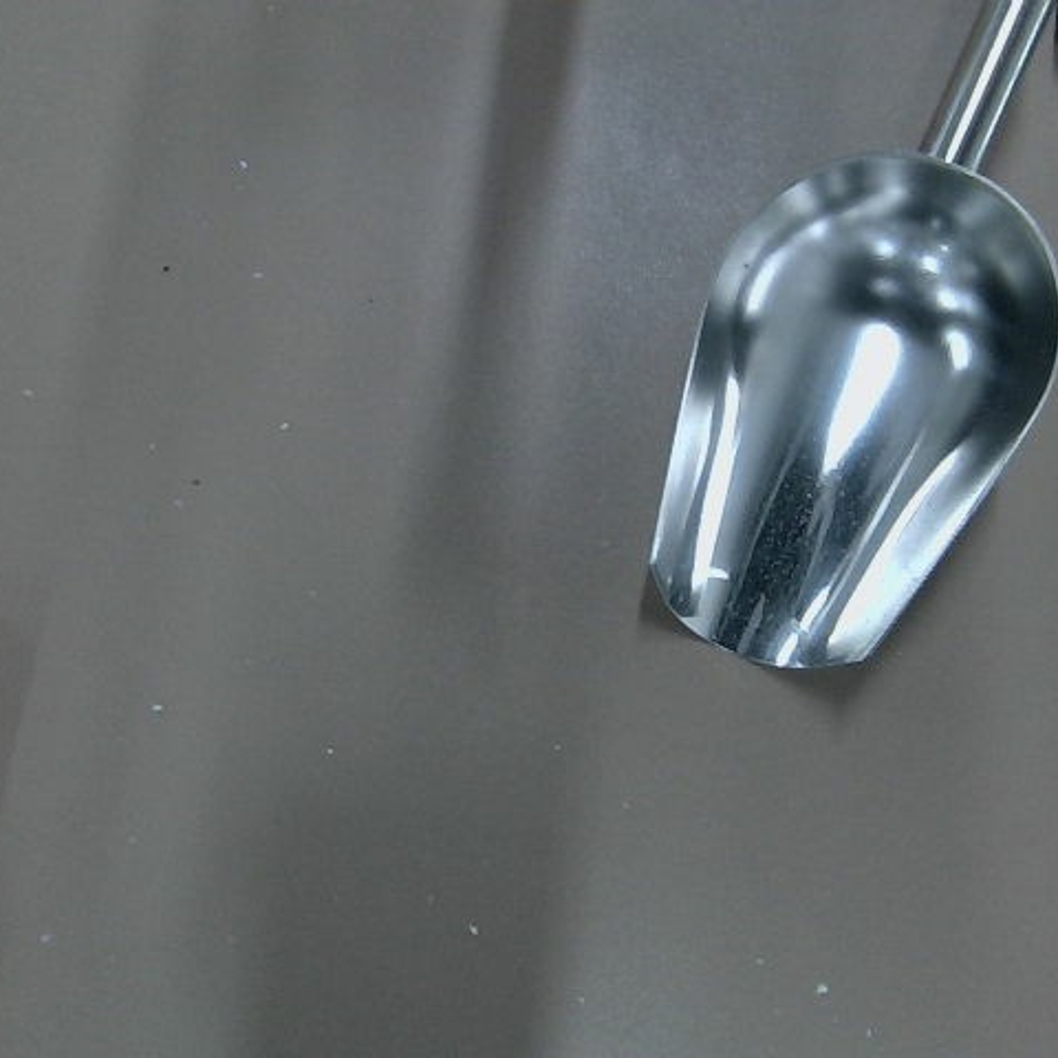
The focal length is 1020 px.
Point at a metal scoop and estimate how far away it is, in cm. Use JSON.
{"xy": [873, 362], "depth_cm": 29.7}
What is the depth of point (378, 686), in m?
0.32
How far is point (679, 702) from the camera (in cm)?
31.2
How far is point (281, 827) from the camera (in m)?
0.31
